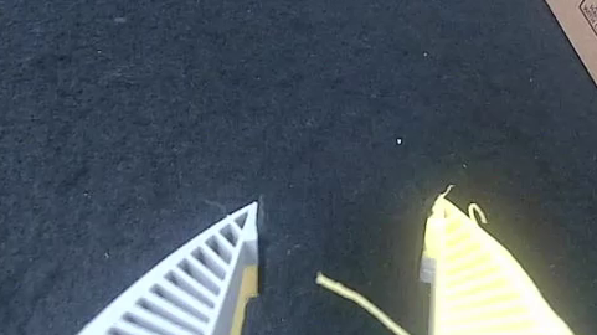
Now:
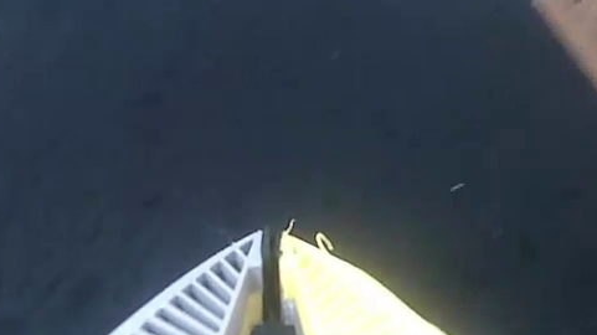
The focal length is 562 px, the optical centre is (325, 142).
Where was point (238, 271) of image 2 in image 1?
on the gripper
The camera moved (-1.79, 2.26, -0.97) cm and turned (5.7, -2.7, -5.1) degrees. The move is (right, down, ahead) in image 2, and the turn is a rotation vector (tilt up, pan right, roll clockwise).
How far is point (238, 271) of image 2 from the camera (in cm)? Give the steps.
Match in image 1: it moves with the camera, so can't triangulate
Estimated depth ≈ 11.8 cm
